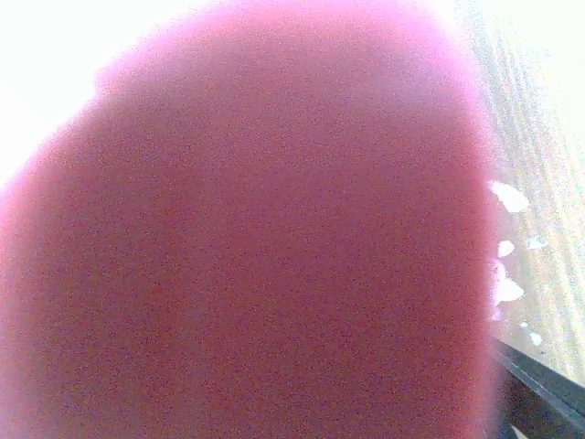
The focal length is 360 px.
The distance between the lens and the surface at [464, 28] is 28.4 centimeters.
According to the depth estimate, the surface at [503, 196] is 21.0 centimeters from the camera.
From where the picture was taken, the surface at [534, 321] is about 17.6 centimeters away.
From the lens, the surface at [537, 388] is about 6.6 centimeters away.
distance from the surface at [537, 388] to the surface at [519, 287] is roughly 13.8 centimeters
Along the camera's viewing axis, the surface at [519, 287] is 18.4 centimeters out.
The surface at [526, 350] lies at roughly 16.9 centimeters from the camera.
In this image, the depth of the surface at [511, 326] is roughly 17.5 centimeters.
